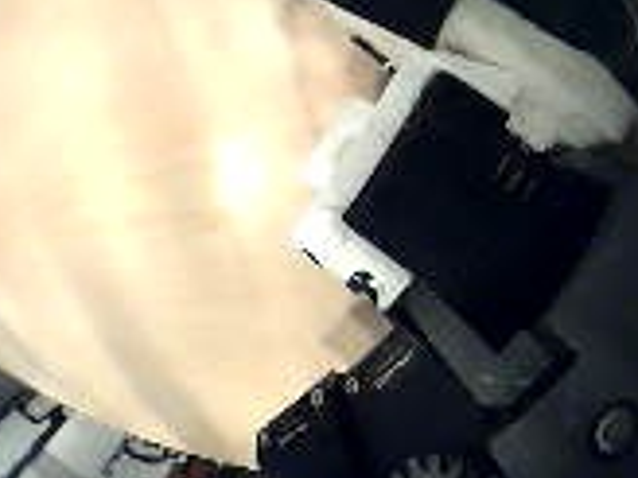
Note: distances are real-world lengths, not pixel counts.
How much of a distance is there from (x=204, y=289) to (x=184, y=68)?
7.8cm

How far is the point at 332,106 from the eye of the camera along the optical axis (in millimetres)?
68

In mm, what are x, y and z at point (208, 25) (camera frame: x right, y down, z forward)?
(-25, -54, 58)

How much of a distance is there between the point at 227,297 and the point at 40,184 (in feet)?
0.325

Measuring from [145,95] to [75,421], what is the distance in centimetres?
52.5

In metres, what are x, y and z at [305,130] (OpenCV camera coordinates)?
(-0.003, -0.027, 0.071)

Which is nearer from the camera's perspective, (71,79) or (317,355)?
(71,79)

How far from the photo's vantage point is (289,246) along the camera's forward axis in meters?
0.091

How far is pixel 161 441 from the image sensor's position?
0.229 metres

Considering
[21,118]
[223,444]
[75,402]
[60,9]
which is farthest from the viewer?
[75,402]

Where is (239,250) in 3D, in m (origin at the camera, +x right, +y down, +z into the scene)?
(-0.026, 0.004, 0.094)

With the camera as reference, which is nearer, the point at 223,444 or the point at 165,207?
the point at 165,207

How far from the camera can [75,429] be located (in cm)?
30.7

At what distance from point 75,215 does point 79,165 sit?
0.026 meters

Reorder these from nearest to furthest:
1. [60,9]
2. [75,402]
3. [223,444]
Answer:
[60,9] < [223,444] < [75,402]

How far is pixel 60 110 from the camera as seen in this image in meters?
0.072

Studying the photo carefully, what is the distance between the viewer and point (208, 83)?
66 mm

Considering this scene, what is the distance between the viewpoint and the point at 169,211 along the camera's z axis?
0.292 feet

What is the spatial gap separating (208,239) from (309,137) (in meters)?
0.048

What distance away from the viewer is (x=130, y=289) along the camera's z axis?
114 millimetres

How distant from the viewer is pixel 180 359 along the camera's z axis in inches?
5.33

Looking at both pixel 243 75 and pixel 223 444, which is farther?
pixel 223 444

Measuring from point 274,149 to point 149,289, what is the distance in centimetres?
8.4
